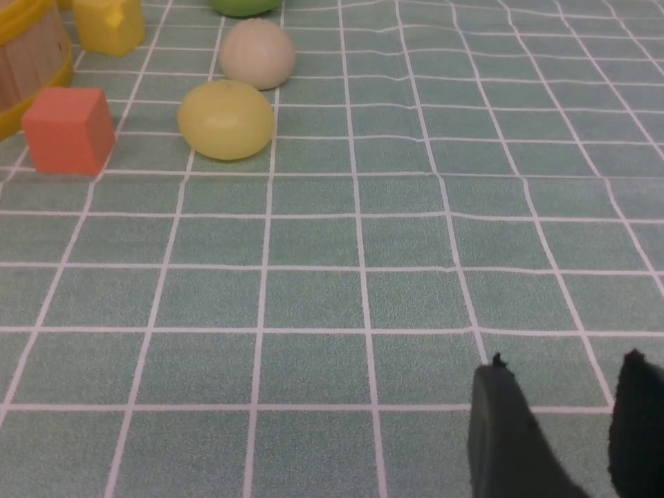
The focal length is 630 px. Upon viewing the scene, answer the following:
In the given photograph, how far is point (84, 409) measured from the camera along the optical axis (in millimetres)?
245

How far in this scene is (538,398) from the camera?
0.838 feet

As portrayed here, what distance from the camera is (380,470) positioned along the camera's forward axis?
0.230 m

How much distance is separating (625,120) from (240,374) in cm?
30.9

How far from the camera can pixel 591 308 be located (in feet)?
0.960

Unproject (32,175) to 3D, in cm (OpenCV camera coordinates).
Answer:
(-17.1, -4.2, 35.6)

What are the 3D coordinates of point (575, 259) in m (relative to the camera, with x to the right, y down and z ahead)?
(0.121, 0.005, 0.317)

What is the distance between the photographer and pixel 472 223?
335 mm

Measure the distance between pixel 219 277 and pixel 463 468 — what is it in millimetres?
141

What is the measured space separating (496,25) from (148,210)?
1.118 ft

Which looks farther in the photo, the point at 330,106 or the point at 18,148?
the point at 330,106

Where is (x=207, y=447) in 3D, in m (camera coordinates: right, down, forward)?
(-0.047, 0.075, 0.234)

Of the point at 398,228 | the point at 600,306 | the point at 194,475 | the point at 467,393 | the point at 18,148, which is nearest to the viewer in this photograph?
the point at 194,475

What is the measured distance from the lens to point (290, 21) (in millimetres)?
519

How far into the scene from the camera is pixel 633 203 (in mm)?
352

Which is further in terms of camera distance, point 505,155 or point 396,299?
point 505,155

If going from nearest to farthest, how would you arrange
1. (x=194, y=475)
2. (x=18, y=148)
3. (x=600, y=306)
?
(x=194, y=475), (x=600, y=306), (x=18, y=148)

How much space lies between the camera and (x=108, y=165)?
365mm

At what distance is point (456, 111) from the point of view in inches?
16.56

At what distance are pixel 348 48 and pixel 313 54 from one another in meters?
0.029

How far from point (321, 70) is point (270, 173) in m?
0.132

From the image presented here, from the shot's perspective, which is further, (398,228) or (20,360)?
(398,228)

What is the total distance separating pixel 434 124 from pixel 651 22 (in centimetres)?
26.2
